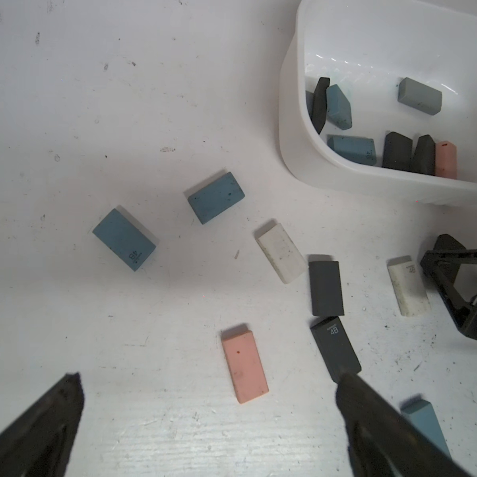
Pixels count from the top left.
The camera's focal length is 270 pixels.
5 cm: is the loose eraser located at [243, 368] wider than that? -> No
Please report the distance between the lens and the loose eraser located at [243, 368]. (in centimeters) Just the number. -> 20.6
